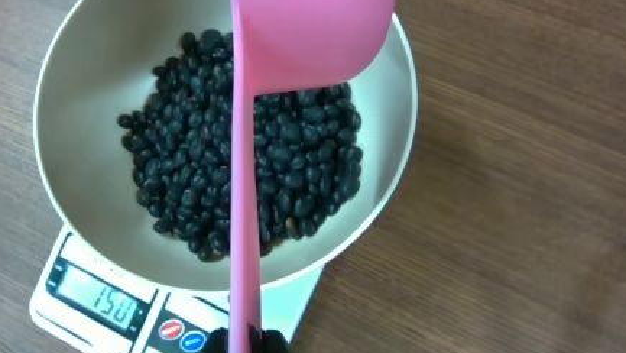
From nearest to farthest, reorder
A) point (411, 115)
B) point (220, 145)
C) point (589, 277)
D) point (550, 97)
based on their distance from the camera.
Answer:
point (411, 115) → point (220, 145) → point (589, 277) → point (550, 97)

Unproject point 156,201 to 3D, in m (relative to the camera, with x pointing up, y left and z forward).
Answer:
(-0.013, 0.083, 0.241)

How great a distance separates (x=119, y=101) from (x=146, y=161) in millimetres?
37

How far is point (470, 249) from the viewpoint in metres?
0.285

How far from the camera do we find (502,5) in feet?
1.035

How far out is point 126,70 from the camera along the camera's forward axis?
24.7cm

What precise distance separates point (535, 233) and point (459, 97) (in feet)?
0.298

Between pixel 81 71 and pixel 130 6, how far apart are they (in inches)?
1.65

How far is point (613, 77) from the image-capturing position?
0.997ft

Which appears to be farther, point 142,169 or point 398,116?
point 142,169

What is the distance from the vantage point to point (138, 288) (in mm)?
261

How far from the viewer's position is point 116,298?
10.32 inches

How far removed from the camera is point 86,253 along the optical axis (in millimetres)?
265

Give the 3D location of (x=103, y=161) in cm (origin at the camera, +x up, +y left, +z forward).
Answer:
(0.8, 11.0, 23.4)

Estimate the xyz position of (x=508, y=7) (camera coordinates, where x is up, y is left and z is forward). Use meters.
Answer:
(0.106, -0.121, 0.315)

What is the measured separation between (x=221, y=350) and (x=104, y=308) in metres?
0.218

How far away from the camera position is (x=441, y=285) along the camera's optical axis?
28.1 centimetres

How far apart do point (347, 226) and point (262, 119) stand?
7.4cm

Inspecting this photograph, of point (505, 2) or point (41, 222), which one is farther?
point (505, 2)

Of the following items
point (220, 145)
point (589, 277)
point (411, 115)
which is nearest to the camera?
point (411, 115)

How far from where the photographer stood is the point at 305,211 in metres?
0.233

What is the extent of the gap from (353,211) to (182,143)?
0.098 metres
